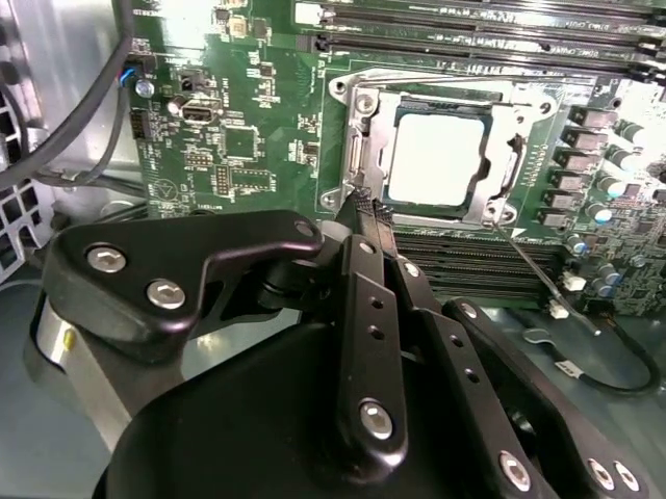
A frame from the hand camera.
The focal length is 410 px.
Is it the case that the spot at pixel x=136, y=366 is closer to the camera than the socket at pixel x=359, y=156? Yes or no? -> yes
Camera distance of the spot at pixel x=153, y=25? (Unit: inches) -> 6.8
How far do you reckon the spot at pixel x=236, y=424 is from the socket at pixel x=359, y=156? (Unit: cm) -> 15.2
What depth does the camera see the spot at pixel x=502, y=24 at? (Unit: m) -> 0.167
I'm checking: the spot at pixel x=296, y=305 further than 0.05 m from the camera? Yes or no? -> yes
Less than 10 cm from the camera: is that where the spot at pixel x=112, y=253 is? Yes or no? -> yes
